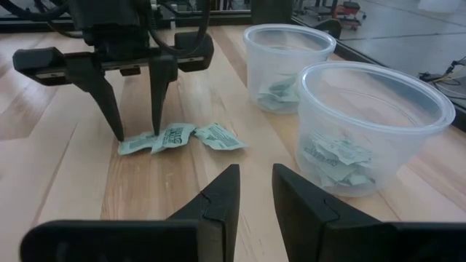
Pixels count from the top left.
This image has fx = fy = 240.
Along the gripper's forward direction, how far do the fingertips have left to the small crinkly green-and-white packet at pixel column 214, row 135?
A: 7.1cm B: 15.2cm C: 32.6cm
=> B
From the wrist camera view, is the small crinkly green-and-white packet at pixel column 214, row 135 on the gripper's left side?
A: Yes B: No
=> A
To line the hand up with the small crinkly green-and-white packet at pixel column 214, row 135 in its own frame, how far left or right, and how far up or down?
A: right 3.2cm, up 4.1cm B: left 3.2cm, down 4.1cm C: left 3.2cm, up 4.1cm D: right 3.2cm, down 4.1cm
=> B
